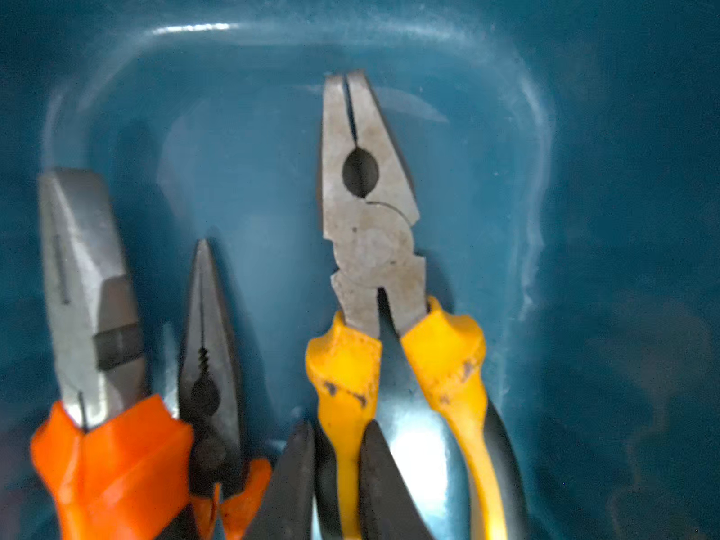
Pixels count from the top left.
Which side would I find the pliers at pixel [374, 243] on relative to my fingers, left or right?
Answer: Right
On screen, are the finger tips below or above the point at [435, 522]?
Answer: Above
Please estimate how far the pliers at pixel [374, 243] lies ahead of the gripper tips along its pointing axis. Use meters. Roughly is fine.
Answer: 0.01 m
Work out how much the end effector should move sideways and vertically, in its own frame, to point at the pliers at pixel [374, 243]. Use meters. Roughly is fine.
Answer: Right: 0.01 m, up: 0.06 m
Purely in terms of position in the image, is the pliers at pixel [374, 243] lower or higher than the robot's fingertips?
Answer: Higher
